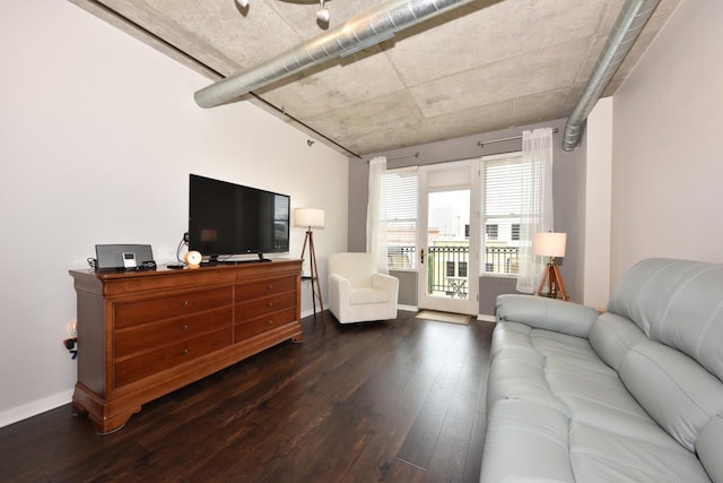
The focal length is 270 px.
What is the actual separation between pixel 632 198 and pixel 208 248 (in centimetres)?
376

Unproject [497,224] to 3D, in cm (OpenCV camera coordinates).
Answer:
(194, -24, 385)

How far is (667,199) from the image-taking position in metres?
1.87

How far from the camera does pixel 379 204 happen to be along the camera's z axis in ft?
15.0

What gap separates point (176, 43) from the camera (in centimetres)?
219

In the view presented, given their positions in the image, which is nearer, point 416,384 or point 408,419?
point 408,419

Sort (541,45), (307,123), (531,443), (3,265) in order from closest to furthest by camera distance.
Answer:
(531,443) → (3,265) → (541,45) → (307,123)

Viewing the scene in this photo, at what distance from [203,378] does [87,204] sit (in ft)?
5.08

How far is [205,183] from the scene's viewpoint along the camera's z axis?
237cm

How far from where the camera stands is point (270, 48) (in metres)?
2.23

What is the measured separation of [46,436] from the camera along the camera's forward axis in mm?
1546

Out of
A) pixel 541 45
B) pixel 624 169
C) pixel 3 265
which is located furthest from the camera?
pixel 624 169

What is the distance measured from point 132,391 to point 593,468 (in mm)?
2302

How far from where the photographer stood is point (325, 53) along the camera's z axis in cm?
190

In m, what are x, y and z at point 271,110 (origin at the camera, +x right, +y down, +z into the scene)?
(-1.09, -1.58, 3.27)

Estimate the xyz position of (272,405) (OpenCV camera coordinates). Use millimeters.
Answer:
(-607, 1121, 1853)

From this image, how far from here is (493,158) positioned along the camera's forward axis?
384 centimetres

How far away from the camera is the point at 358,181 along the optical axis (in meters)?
4.91

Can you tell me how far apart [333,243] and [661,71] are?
3.95 meters

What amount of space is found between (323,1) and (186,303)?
2.18 metres

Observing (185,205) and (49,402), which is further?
(185,205)

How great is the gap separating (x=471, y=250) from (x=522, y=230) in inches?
28.3

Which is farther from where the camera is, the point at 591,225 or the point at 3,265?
the point at 591,225
